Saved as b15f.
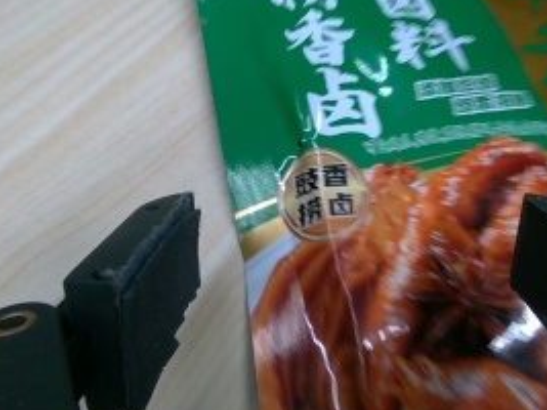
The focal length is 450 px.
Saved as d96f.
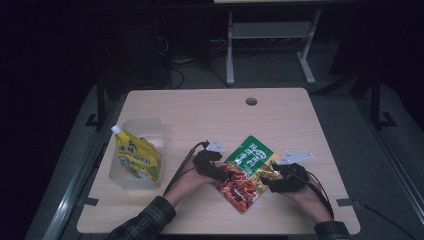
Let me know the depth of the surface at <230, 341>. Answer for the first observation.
Looks like 10.6 cm.
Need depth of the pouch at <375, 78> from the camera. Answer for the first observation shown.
Maybe 13.0 cm.
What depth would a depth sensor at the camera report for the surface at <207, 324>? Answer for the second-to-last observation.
It's roughly 10.7 cm from the lens.
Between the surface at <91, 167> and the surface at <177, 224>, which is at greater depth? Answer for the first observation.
The farther one is the surface at <91, 167>.
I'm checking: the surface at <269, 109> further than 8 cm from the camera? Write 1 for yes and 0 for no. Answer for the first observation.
1
